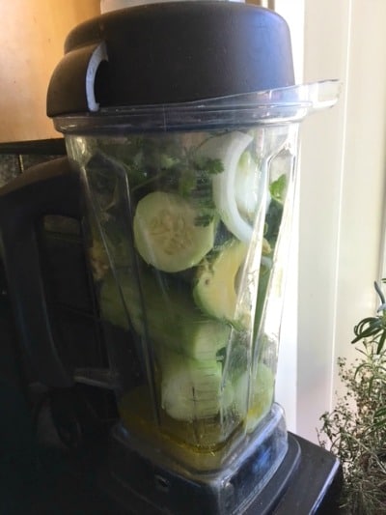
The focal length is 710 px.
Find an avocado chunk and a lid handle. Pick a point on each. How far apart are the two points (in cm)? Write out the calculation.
Avocado chunk: at (221, 282), depth ~ 46.7 cm
Lid handle: at (76, 80), depth ~ 42.7 cm
Offset across the image ~ 15.0 cm
Depth offset = 46.7 - 42.7 = 4.0 cm
Total distance = sqrt(offset across the image**2 + depth offset**2) = sqrt(15.0**2 + 4.0**2) = 15.5 cm
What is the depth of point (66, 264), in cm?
61.4
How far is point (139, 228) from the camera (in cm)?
46.6
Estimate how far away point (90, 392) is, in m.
0.62
